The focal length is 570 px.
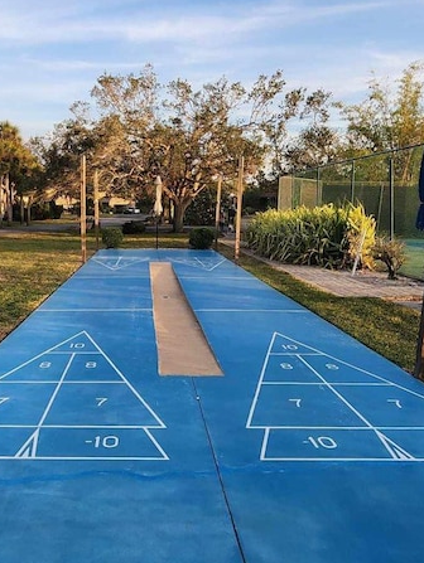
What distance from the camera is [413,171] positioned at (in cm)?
2533

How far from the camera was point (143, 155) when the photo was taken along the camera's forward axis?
2611 cm

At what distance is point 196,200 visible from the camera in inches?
1410

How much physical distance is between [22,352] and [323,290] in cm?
686

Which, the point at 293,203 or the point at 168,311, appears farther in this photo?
the point at 293,203

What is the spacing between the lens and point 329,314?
28.9 ft

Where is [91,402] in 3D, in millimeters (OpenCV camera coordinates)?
(-994, 1002, 4562)

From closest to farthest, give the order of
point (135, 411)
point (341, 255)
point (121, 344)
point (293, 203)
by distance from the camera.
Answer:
1. point (135, 411)
2. point (121, 344)
3. point (341, 255)
4. point (293, 203)

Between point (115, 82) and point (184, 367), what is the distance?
22.5 m

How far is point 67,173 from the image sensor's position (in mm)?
32855

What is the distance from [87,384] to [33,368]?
2.57 ft

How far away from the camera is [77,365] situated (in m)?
5.53

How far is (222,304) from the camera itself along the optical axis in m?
9.46

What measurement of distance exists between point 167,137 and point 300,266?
39.8 ft

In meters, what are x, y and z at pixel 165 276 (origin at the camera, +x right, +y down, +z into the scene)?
(-1.05, -0.11, 12.78)

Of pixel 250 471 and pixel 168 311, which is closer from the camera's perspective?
pixel 250 471

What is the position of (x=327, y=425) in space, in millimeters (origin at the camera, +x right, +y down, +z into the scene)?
(867, 1095, 4391)

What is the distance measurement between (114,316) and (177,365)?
99.2 inches

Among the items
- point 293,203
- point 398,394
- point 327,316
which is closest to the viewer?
point 398,394

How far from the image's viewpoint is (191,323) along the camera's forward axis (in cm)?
792

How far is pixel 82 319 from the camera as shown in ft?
25.4

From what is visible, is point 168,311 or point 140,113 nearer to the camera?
point 168,311

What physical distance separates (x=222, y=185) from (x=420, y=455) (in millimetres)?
24492
